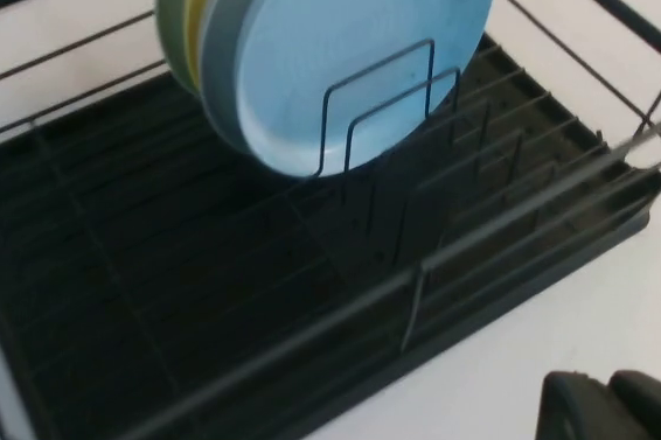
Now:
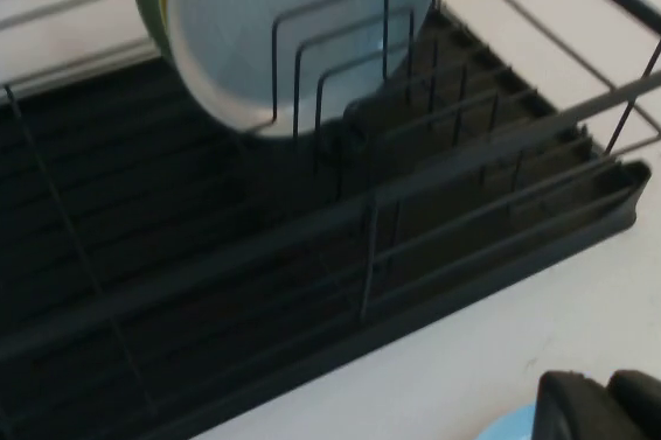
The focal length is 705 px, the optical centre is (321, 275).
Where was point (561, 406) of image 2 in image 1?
on the gripper
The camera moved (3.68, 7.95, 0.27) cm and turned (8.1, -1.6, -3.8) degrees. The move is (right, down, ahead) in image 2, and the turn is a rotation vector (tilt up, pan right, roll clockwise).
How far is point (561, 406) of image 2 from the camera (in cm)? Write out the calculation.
Same point in image 1: it moves with the camera, so can't triangulate
Depth by eye ≈ 10.0 cm
